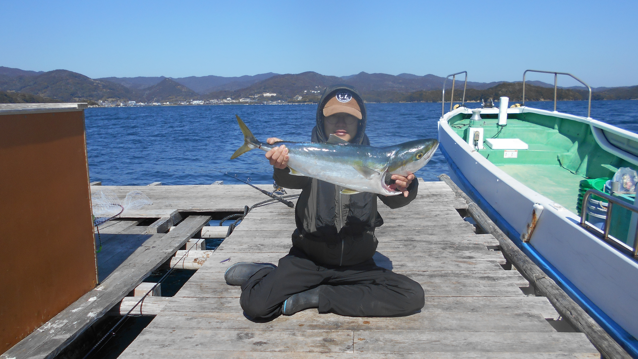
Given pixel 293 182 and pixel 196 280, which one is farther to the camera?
pixel 196 280

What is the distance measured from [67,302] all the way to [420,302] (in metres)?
3.41

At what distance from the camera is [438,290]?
366cm

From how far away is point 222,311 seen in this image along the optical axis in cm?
329

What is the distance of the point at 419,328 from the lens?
2.97 m

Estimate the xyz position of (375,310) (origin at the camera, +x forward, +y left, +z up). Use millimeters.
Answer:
(3064, -497, -1146)

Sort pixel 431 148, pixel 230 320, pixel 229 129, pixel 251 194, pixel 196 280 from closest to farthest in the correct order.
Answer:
pixel 431 148 → pixel 230 320 → pixel 196 280 → pixel 251 194 → pixel 229 129

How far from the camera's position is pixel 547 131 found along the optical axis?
31.3 feet

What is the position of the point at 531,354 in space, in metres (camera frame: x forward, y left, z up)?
(2.62, -1.59, -1.31)

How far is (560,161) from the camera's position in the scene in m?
8.21

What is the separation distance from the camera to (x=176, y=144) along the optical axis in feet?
88.7

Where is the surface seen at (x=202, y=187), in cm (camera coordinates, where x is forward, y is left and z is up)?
(826, 275, -19)

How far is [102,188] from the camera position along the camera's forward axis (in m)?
8.13

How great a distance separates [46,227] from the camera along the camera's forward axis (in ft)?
10.1

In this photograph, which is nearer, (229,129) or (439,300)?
(439,300)

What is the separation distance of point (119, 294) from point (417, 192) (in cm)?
333

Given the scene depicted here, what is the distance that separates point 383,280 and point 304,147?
4.83 ft

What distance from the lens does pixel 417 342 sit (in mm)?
2785

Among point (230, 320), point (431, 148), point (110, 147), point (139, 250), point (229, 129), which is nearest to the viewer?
point (431, 148)

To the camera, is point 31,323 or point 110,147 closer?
point 31,323

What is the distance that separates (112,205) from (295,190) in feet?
12.2

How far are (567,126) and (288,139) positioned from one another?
1763 cm

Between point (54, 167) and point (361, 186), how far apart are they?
110 inches
